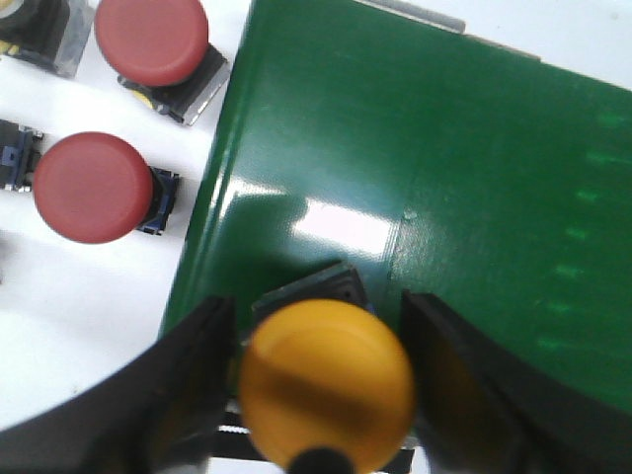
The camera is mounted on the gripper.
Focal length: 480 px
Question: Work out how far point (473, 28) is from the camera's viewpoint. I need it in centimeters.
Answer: 25.5

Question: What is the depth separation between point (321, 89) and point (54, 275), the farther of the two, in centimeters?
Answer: 5.9

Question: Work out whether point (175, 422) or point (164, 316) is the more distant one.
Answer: point (164, 316)

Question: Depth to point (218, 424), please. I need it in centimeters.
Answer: 10.5

